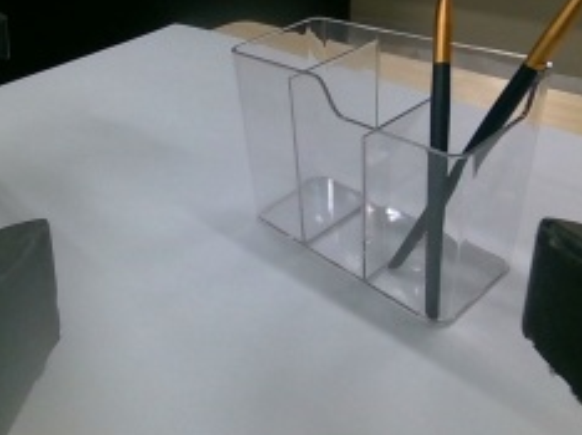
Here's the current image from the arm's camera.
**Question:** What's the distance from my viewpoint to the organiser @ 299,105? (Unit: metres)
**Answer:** 0.234 m

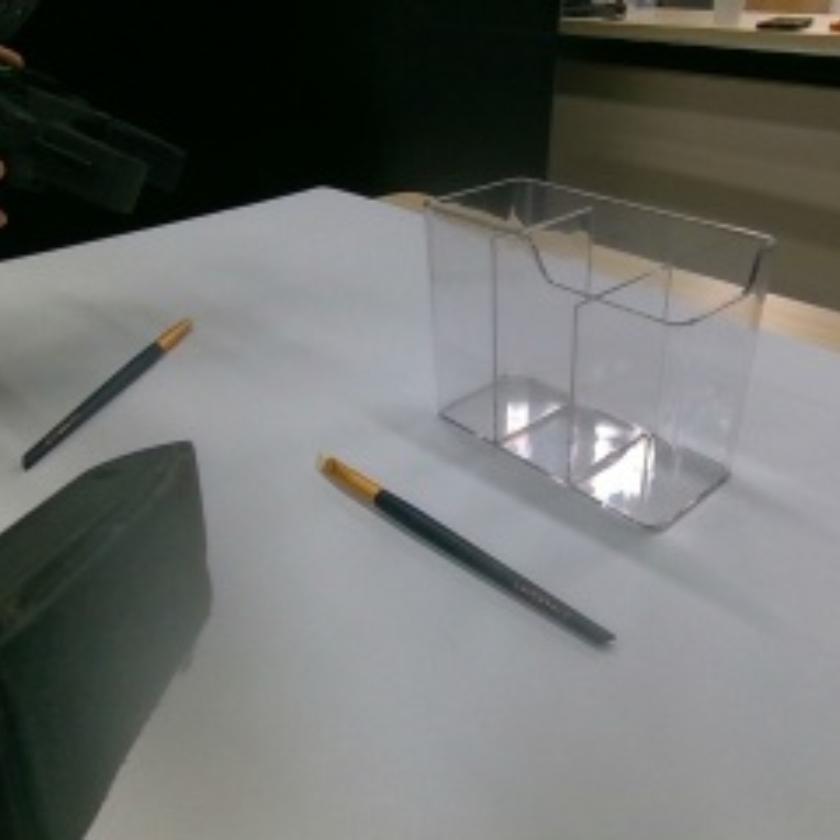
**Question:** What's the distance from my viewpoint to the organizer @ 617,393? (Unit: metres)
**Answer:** 0.268 m

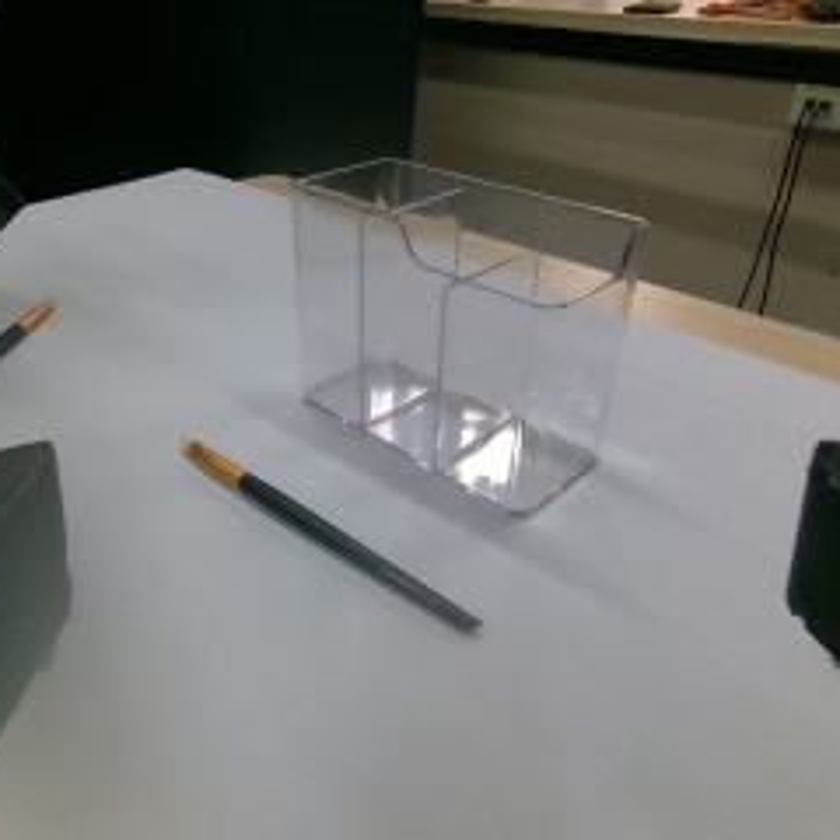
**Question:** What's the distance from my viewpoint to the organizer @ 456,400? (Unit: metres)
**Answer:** 0.280 m

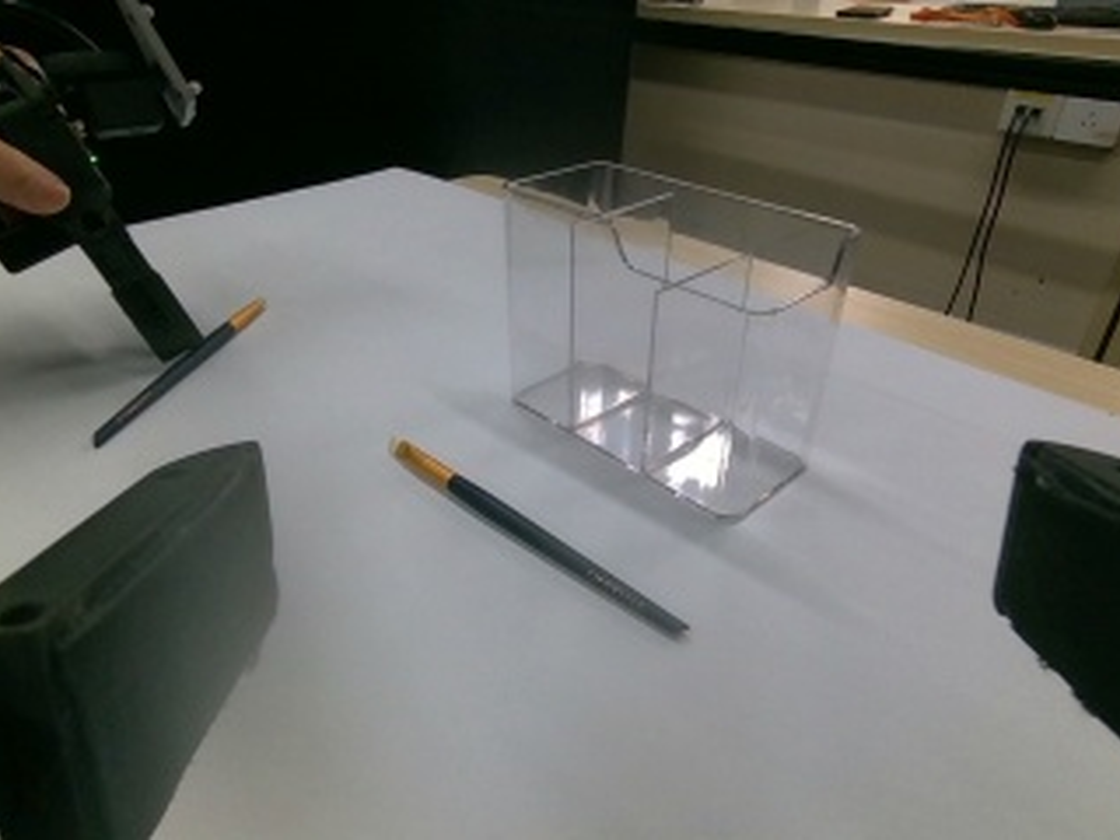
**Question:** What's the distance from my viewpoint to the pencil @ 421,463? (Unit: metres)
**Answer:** 0.305 m

